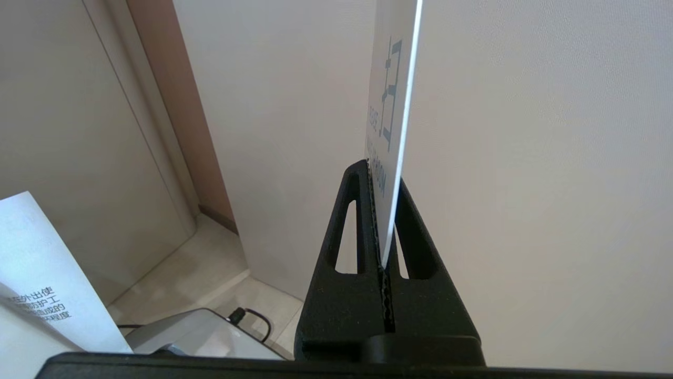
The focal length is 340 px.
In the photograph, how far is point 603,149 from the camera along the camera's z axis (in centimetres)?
34.6

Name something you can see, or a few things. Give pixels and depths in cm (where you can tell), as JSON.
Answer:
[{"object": "cable", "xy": [268, 325]}, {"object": "sign", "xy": [391, 105]}, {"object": "printed paper", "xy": [47, 295], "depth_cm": 23.3}]

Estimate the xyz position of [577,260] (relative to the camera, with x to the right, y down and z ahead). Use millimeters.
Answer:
(326, 93, 452)

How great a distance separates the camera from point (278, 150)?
23.16 inches

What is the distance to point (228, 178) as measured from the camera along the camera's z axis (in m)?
0.73

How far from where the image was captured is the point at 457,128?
0.41 m

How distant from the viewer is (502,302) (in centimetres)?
58.0

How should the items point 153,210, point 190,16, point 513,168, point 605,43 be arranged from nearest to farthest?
point 605,43 → point 513,168 → point 190,16 → point 153,210

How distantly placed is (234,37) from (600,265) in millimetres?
584

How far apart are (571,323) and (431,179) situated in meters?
0.34

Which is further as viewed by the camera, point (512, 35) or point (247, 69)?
point (247, 69)

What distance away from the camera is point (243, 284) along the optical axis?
3.166 ft

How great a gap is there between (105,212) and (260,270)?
0.41 meters

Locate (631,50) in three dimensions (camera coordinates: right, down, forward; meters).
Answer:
(0.253, -0.121, 0.286)

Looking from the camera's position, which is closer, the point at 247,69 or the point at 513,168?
the point at 513,168

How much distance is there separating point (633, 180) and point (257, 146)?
1.736 ft

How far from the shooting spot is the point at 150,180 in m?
0.91

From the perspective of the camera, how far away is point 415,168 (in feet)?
1.56
